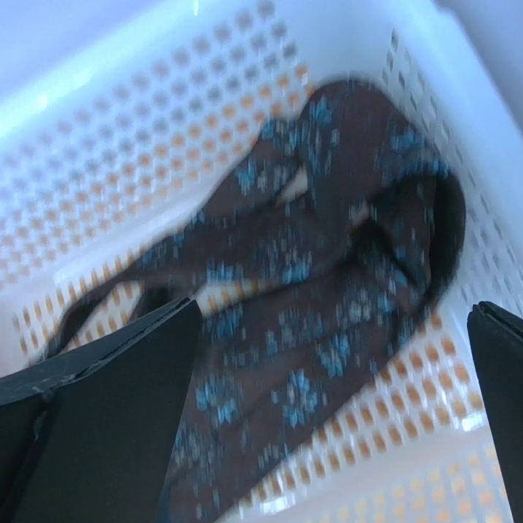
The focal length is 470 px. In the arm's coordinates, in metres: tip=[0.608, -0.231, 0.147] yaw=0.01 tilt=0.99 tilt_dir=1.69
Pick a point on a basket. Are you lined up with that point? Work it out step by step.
Basket: pixel (92, 142)
Where the gripper would land if it went straight down: (364, 310)
Gap right in the picture: about -0.132 m
Gap up in the picture: about 0.086 m
Picture right, in the arm's axes = (cos(yaw), sin(yaw)) = (cos(0.01), sin(0.01)) = (1.000, 0.010)
Picture up, in the arm's axes = (-sin(yaw), cos(yaw)) = (-0.010, 1.000)
Move = gap right * picture right + gap up * picture up = -0.132 * (1.000, 0.010) + 0.086 * (-0.010, 1.000) = (-0.133, 0.085) m
New position = tip + move = (0.608, -0.231) + (-0.133, 0.085) = (0.475, -0.146) m
Distance to move = sqrt((-0.133)^2 + 0.085^2) = 0.158 m
Lined up (within 0.02 m)? 0.158 >= 0.02, so no
